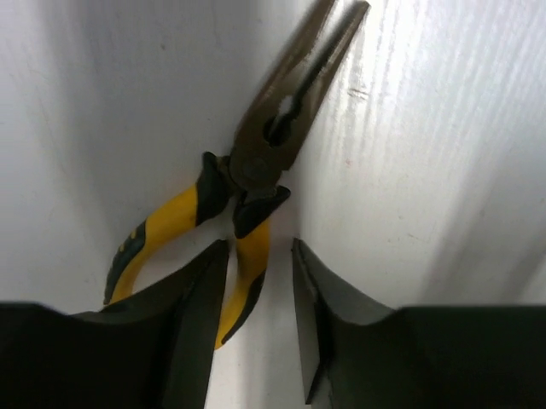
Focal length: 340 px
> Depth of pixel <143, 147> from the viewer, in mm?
Approximately 123 millimeters.
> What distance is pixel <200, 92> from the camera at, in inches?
Approximately 4.4 inches.
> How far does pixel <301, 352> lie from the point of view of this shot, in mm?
Approximately 115 millimeters.
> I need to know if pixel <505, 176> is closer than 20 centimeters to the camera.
Yes.
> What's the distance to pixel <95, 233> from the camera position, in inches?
Approximately 5.7 inches.
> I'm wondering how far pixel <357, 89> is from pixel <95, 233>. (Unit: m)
Approximately 0.122 meters.
